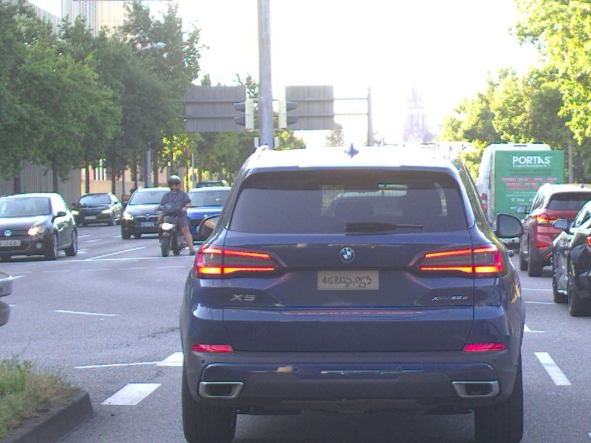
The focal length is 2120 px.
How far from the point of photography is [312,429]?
11.5 meters

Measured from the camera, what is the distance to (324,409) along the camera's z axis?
11070 millimetres

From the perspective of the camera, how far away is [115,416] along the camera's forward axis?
576 inches

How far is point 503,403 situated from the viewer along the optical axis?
11.3m

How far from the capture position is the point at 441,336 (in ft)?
36.4

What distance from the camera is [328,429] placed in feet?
37.3

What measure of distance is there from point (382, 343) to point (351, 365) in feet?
0.65

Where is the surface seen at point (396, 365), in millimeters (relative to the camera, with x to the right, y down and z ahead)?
(531, 754, 11134)

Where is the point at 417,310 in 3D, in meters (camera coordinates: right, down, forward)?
(0.64, 0.46, 11.11)

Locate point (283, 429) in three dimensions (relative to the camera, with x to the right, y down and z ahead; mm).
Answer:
(-63, 1111, 11442)

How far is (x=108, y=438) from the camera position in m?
13.3

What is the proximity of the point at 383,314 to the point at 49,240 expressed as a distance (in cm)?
3482

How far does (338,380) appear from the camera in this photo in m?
11.1

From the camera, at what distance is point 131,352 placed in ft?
65.3

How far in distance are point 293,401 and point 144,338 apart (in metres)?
10.9

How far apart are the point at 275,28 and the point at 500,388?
30.5 meters
